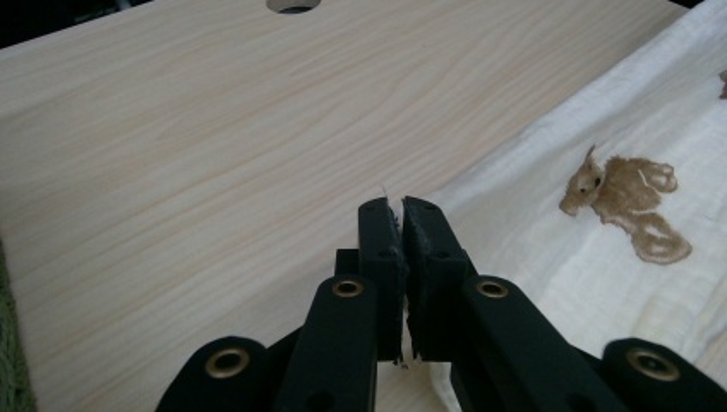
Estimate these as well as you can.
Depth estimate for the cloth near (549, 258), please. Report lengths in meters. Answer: 0.181 meters.
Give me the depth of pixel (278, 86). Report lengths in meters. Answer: 0.263 meters.
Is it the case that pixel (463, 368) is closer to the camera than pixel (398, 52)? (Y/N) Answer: Y.
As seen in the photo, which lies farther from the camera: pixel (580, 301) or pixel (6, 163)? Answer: Pixel (6, 163).
